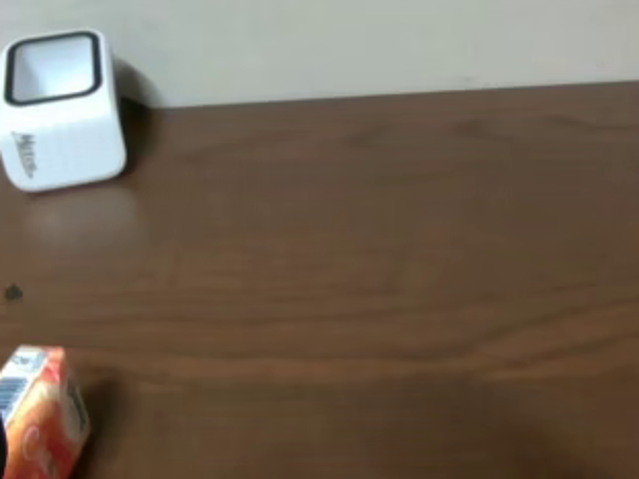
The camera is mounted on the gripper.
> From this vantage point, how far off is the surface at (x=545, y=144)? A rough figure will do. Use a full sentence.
Measured from the camera, the surface at (x=545, y=144) is 488 mm away.
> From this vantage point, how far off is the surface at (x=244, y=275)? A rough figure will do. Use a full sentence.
Measured from the camera, the surface at (x=244, y=275) is 391 mm away.
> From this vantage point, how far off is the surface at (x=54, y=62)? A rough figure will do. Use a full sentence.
Measured from the camera, the surface at (x=54, y=62) is 503 mm away.
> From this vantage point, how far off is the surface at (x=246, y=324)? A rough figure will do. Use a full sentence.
Measured from the camera, the surface at (x=246, y=324) is 358 mm away.
